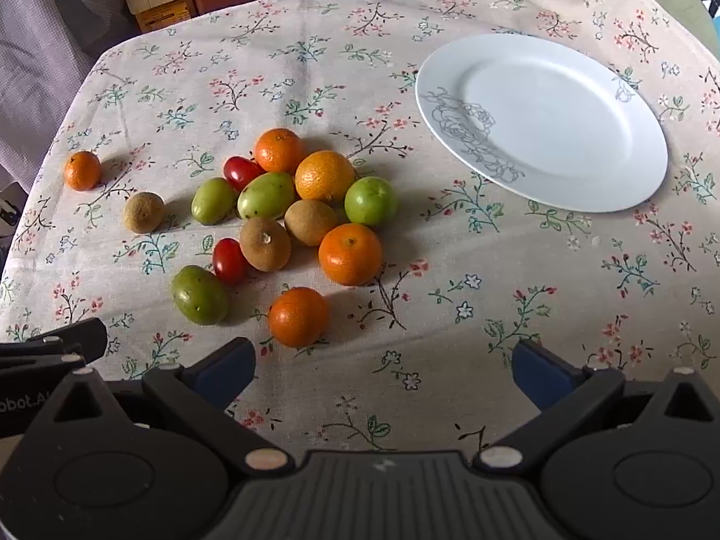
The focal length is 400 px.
Width across the orange seen at (351, 252), please. Roughly is fine.
~3 centimetres
Out of the white plate and the flowered cloth seen at (705, 276), which is closer in?
The flowered cloth
depth of the orange seen at (351, 252)
Roughly is fine.
~20 centimetres
